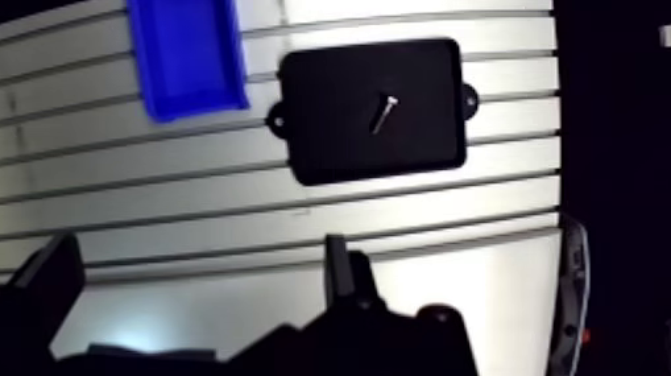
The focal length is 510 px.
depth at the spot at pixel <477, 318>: 64.0 centimeters
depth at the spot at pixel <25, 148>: 53.9 centimeters
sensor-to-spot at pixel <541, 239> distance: 61.9 centimeters
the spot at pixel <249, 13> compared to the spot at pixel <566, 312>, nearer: The spot at pixel <249, 13>
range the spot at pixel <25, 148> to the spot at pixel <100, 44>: 16.5 centimeters
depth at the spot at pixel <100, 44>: 51.8 centimeters
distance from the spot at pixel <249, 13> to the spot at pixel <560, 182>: 140.0 centimeters
